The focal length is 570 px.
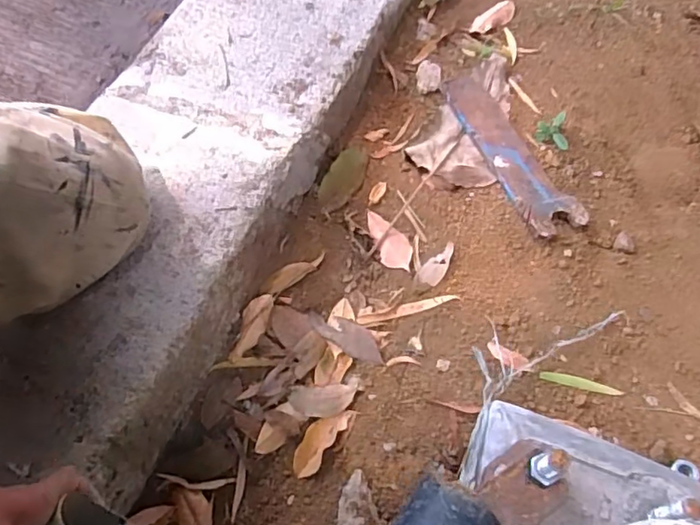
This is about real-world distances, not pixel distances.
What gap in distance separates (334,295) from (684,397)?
0.378 m

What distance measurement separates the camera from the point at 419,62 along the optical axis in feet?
2.436

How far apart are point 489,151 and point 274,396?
37.6cm

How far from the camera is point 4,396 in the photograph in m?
0.489

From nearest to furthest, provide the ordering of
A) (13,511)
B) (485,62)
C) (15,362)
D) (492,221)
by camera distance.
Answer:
(13,511) → (15,362) → (492,221) → (485,62)

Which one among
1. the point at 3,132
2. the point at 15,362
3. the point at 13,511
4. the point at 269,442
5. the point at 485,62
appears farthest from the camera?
the point at 485,62

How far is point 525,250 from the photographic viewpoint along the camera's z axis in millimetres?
646

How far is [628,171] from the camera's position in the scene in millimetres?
683

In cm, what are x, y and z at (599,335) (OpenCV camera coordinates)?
(26.4, 7.8, 60.4)

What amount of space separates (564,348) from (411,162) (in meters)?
0.276

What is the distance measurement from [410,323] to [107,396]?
0.312m

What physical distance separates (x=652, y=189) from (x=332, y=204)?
37.5 centimetres

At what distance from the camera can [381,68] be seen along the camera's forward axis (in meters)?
0.736

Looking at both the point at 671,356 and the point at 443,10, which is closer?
the point at 671,356

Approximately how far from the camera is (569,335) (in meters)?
0.599

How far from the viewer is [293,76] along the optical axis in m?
0.656

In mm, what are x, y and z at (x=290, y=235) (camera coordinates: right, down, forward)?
(-68, -30, 653)

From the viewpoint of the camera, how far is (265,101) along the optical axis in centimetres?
64.1

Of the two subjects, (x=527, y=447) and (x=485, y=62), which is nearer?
(x=527, y=447)

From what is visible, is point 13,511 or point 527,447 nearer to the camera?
point 13,511

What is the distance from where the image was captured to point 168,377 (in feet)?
1.682

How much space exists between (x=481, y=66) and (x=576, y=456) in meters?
0.492

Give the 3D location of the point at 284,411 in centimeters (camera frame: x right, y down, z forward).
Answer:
(-6.7, 15.4, 58.1)
